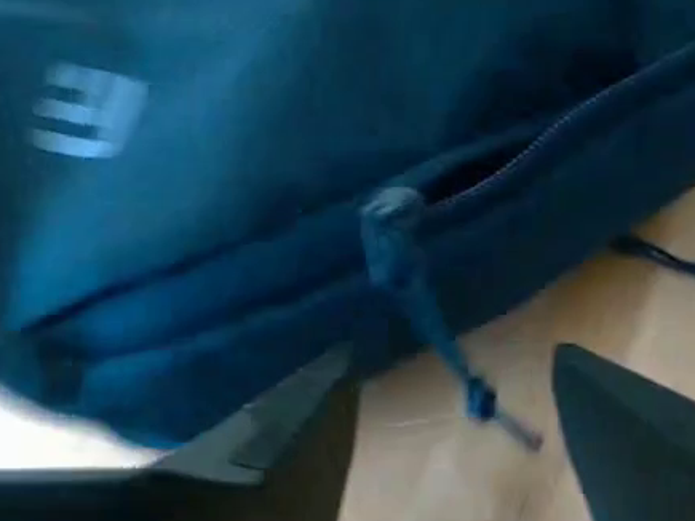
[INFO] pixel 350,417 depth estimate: 0.09 meters
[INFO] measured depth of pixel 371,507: 0.16 meters
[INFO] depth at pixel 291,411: 0.07 meters
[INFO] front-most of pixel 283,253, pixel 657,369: Pixel 283,253
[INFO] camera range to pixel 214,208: 0.12 meters
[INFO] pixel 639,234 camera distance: 0.19 meters
